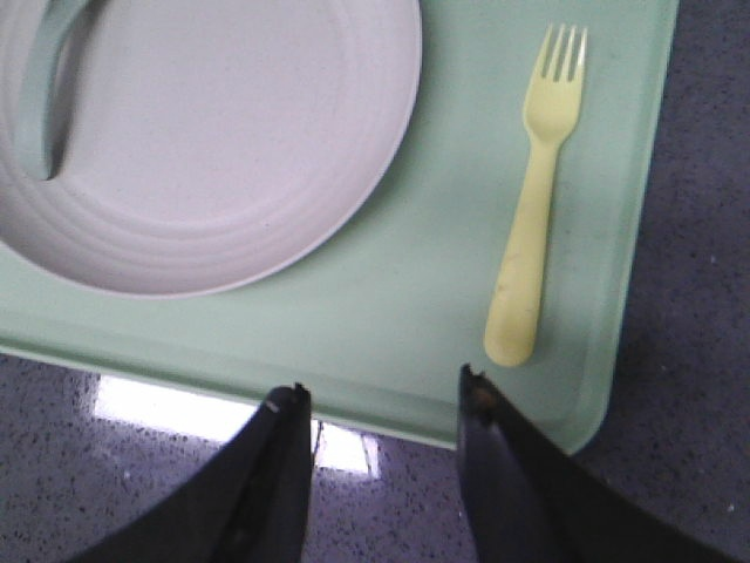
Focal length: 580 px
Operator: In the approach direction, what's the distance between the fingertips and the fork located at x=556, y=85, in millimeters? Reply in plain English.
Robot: Moving straight along its axis, the tool tip reaches the level of the fork located at x=556, y=85 after 194 millimeters.
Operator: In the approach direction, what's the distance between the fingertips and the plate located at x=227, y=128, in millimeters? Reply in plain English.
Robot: Moving straight along its axis, the tool tip reaches the level of the plate located at x=227, y=128 after 189 millimeters.
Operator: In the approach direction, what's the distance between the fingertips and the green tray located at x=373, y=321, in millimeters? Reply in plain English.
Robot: Moving straight along its axis, the tool tip reaches the level of the green tray located at x=373, y=321 after 148 millimeters.
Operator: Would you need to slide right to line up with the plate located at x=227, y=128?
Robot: No
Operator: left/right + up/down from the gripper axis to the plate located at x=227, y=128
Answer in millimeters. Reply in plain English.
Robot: To center the plate located at x=227, y=128 on the tool axis, the gripper moves 74 millimeters left and 35 millimeters up.
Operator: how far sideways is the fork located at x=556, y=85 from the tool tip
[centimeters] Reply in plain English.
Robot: Centering the tool tip on the fork located at x=556, y=85 calls for a sideways translation of 8 centimeters right.
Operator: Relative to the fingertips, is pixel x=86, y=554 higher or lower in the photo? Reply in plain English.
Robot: Pixel x=86, y=554 is lower in the photo.
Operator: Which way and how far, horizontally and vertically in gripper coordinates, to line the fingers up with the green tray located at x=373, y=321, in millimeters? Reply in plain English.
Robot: To line the gripper up with the green tray located at x=373, y=321 in its own frame, it should move 3 millimeters left and 48 millimeters down.
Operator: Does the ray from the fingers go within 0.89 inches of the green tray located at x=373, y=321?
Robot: No
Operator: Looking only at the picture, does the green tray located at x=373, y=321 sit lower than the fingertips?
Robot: No.
